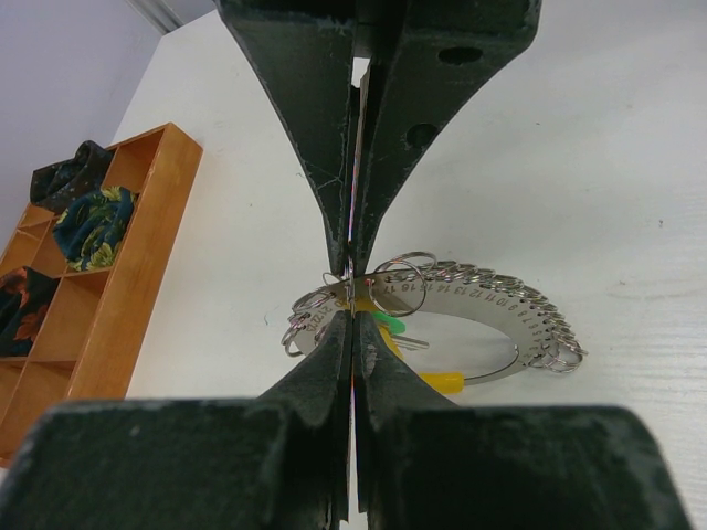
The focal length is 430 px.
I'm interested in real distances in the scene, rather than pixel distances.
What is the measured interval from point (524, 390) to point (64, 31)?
0.750 metres

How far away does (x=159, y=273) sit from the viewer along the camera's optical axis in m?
0.419

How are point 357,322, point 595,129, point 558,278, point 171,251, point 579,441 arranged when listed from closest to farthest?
1. point 579,441
2. point 357,322
3. point 558,278
4. point 595,129
5. point 171,251

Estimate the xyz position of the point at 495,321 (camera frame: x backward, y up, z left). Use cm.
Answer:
(-18.7, -2.5, -5.8)

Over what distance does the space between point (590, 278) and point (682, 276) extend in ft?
0.135

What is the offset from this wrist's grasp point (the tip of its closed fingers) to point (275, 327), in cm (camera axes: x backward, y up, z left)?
(-17.8, -2.9, 6.2)

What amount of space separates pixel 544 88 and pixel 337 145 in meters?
0.256

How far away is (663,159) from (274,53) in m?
0.253

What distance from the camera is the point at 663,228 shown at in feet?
0.748

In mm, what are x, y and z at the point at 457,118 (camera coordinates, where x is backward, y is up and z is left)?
(-329, 111, -74)

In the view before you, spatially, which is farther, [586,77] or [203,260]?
[203,260]

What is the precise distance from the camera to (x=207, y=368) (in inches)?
13.50

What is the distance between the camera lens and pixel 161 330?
0.390 meters

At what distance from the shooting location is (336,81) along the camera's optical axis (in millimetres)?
83

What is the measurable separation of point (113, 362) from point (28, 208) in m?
0.318

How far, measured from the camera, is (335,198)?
12.6 cm

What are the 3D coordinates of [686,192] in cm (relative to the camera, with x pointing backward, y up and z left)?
(-23.0, 3.9, -17.6)

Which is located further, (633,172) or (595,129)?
(595,129)

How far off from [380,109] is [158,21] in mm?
824

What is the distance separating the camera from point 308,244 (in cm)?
34.7

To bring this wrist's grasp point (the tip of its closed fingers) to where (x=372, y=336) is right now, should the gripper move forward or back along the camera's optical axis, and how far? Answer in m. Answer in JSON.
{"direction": "back", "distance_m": 0.033}

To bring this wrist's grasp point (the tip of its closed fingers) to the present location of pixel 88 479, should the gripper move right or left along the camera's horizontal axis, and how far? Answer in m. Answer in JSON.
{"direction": "left", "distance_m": 0.017}

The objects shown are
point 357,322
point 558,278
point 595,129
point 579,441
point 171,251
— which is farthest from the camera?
point 171,251

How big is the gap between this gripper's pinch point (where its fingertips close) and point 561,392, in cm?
13.4

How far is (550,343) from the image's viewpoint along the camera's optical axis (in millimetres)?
200

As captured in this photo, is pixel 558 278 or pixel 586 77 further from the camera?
pixel 586 77

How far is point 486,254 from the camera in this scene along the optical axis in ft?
0.884
